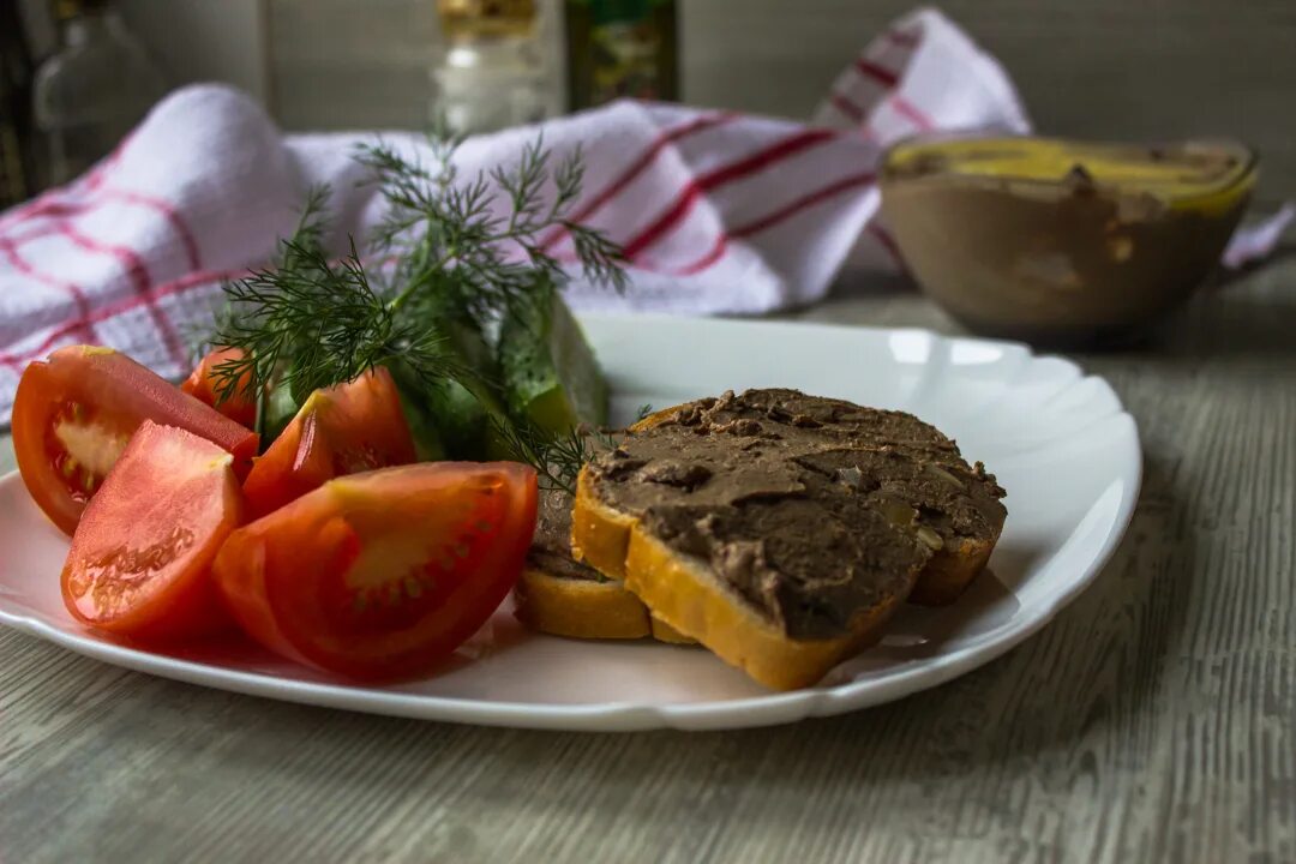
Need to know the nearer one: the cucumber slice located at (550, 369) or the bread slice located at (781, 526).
bread slice

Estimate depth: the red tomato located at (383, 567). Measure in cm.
43.4

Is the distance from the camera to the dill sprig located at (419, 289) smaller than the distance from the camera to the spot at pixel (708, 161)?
yes

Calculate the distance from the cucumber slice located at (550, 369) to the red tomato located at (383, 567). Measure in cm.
15.6

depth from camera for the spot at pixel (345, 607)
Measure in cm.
42.7

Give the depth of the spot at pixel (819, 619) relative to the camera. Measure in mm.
414

